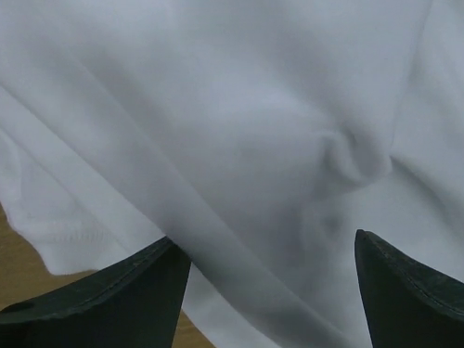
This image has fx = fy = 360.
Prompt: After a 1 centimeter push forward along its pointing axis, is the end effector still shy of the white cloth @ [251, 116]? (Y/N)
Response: Y

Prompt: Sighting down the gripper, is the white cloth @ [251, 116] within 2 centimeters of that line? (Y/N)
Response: N

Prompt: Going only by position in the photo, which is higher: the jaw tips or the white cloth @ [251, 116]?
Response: the white cloth @ [251, 116]

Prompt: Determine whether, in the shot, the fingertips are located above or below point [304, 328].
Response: above

